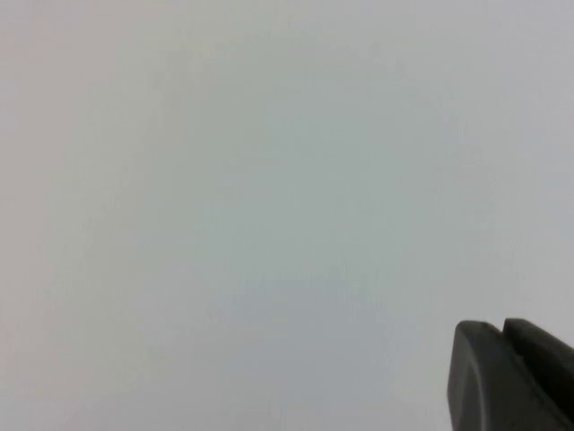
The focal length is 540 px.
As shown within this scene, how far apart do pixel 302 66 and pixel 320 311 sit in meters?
0.153

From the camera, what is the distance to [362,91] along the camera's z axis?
13.34 inches

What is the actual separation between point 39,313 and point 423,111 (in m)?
0.271

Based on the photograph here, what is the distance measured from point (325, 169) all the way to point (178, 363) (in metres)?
0.154

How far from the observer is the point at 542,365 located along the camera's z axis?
0.299ft

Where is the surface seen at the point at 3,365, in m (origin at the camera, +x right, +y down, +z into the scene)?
(-0.181, 0.091, 0.348)

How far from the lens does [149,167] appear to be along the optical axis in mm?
341

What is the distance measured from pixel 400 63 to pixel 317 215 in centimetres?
10.7

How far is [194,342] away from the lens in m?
0.346

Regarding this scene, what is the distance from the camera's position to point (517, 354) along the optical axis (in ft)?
0.314

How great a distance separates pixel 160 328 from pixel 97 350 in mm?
42

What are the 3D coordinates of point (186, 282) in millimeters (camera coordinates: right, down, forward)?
(-64, 39, 344)

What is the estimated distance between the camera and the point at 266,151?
34.1 centimetres

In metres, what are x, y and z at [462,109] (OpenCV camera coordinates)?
(0.107, -0.069, 0.339)

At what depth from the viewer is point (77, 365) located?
34.7 centimetres

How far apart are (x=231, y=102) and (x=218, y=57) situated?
0.095 feet

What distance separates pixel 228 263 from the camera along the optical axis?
34.4 cm

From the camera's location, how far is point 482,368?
0.090 m
